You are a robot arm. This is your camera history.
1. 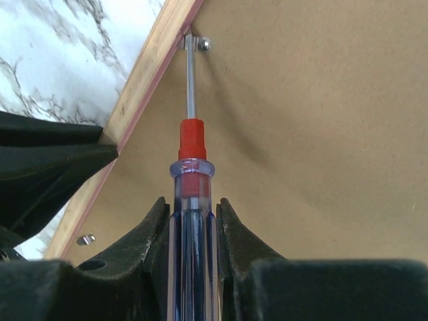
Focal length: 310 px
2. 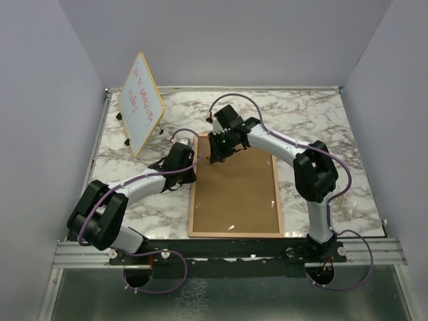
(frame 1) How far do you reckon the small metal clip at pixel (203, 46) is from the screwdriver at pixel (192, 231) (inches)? 4.3 inches
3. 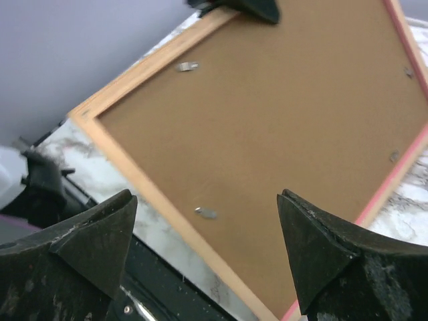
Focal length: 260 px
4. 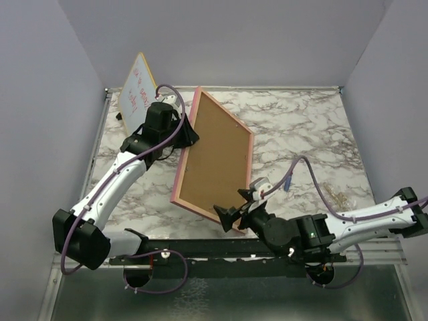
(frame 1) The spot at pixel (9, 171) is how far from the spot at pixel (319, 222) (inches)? 6.7 inches
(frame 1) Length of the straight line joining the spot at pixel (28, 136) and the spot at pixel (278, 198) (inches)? 6.0 inches
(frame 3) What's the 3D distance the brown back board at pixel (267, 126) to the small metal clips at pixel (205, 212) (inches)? 4.6 inches
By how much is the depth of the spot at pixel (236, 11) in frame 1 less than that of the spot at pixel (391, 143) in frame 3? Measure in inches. 8.3 inches
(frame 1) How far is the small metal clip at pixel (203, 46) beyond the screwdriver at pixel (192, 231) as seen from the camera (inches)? 2.3 inches
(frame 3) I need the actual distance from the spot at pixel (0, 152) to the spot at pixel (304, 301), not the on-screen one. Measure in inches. 14.6 inches
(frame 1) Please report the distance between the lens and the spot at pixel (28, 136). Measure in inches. 6.7 inches
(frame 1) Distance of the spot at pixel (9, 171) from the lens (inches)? 5.5 inches
